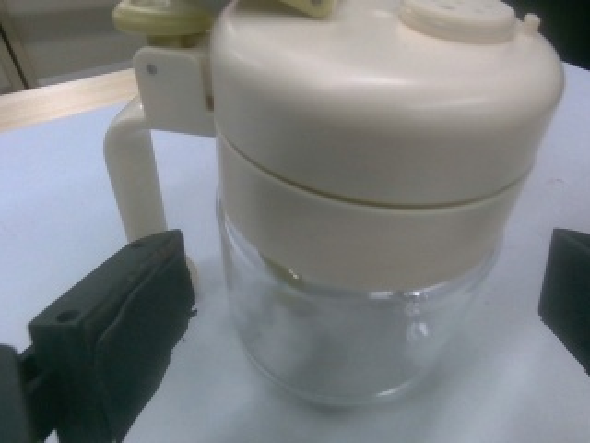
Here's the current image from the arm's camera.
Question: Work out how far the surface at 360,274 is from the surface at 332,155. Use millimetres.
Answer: Roughly 29 mm.

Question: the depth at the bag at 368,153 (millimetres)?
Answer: The camera can't see the bag from here.

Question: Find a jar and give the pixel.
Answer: 367,229

